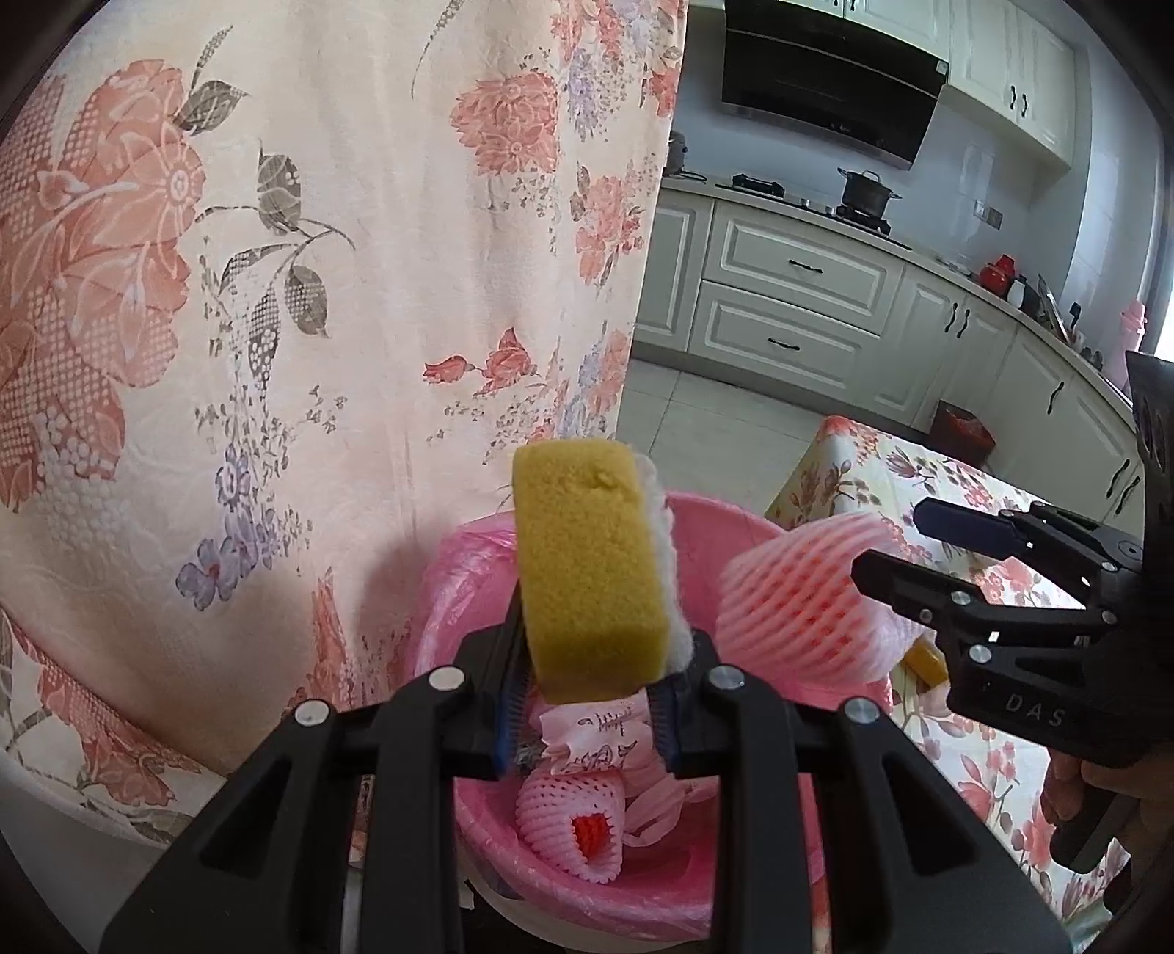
Prompt: If the camera panned right, would the flowered cloth at x=294, y=295's distance from the centre of the view grow? Format: JSON
Response: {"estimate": "yes"}

Prompt: Should the camera pan right to bring the flowered cloth at x=294, y=295 to the centre of the shot? Format: JSON
Response: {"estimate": "no"}

